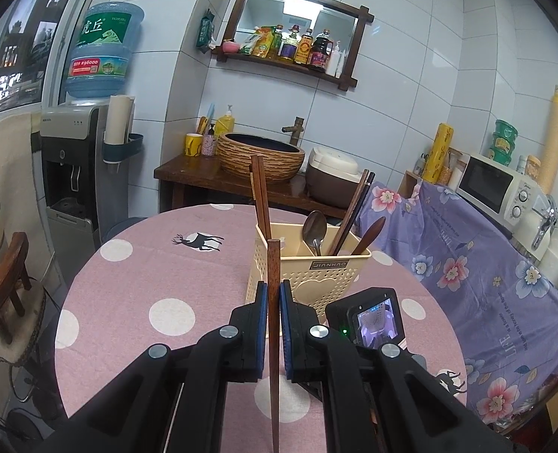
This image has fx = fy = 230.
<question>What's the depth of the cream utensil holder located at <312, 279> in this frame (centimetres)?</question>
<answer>~26.3 centimetres</answer>
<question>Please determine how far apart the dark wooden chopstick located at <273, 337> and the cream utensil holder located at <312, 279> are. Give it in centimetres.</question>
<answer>~15.0 centimetres</answer>
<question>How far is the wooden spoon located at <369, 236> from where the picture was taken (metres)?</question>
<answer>~0.281 metres</answer>
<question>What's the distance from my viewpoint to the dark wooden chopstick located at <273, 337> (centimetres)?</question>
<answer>~11.9 centimetres</answer>
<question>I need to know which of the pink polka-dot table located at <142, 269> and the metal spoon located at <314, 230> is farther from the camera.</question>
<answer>the pink polka-dot table</answer>
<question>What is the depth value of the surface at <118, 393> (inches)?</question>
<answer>~1.6 inches</answer>
